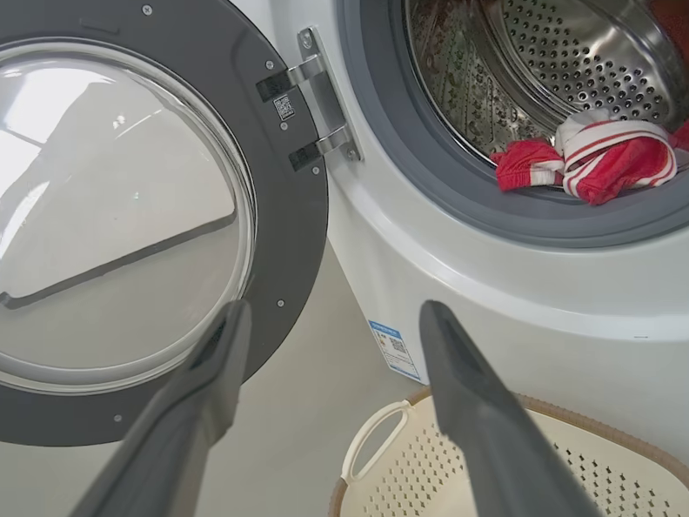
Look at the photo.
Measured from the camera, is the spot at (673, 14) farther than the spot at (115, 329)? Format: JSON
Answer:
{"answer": true}
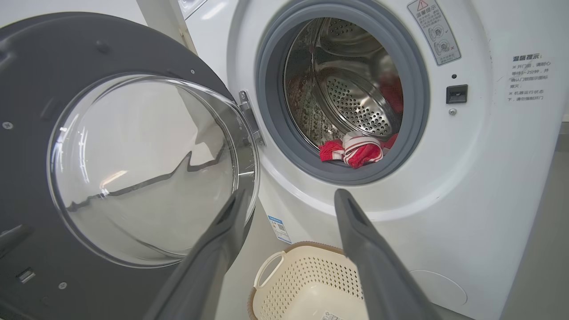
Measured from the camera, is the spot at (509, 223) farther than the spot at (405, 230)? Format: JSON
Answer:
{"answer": false}
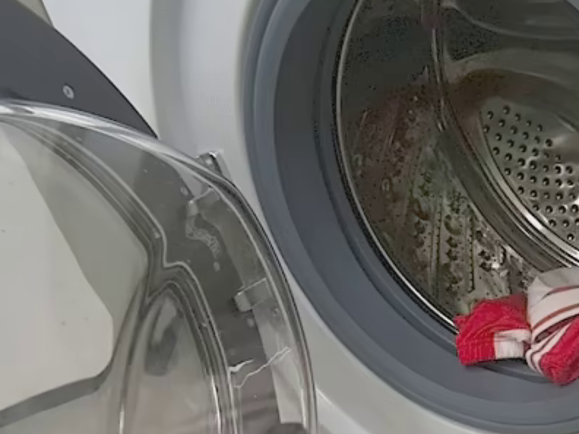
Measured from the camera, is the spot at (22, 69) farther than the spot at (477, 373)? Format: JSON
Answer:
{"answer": false}
